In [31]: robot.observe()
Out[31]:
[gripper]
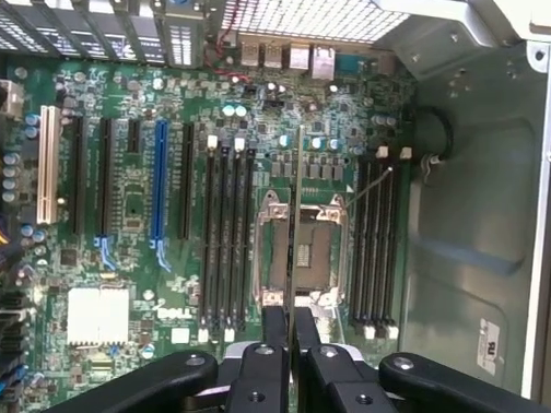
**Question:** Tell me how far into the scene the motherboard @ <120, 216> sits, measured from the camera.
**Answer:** It's about 12.8 in away.

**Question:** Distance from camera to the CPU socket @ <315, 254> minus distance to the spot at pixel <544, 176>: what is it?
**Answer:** Roughly 5.2 in.

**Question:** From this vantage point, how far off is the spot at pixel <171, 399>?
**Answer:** Maybe 3.7 in.

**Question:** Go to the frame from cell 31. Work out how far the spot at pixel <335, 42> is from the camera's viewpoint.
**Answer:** Its depth is about 12.3 in.

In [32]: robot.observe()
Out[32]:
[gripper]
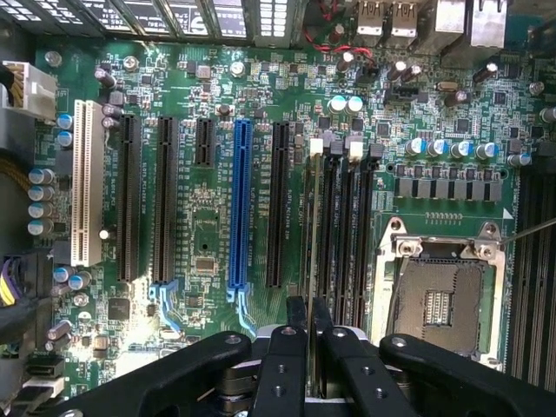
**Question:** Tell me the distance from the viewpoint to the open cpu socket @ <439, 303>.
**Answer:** It's roughly 7.7 in from the lens.

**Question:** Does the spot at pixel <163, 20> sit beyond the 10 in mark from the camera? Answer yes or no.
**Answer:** No

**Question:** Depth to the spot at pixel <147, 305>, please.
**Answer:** That's 7.5 in.

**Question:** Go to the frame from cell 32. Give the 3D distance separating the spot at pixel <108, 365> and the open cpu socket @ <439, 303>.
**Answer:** Just about 7.6 in.

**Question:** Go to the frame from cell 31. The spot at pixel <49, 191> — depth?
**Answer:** 11.8 in, roughly.

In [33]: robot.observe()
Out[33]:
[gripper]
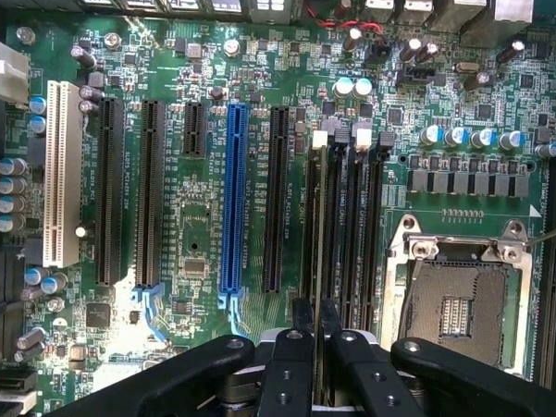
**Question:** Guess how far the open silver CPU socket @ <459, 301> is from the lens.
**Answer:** The camera is 7.2 in from the open silver CPU socket @ <459, 301>.

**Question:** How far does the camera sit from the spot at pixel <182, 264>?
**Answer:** Roughly 7.2 in from the viewpoint.

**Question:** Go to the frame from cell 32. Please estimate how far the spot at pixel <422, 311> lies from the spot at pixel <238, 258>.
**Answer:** Around 4.3 in.

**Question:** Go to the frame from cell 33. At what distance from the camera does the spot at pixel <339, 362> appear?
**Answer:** The spot at pixel <339, 362> sits about 3.9 in away.

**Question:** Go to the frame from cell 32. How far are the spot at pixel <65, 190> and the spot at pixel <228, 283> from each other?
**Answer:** Just about 4.1 in.

